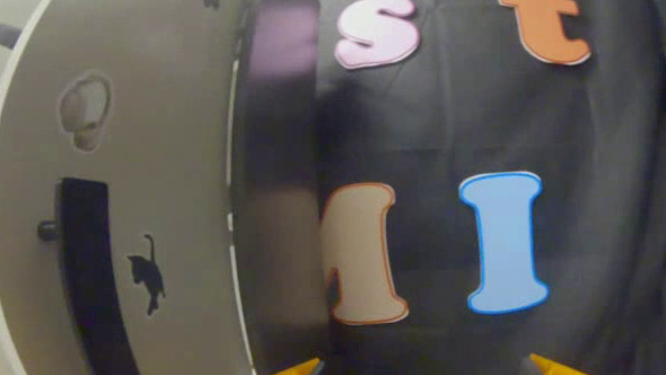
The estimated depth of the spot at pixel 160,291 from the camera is 250 mm.
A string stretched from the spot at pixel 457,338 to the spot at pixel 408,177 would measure 394 mm.
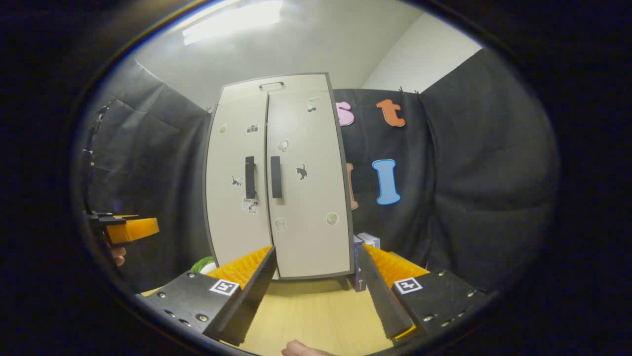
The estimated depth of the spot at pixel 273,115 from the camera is 560 mm.
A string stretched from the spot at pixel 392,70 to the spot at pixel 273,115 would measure 1989 mm.
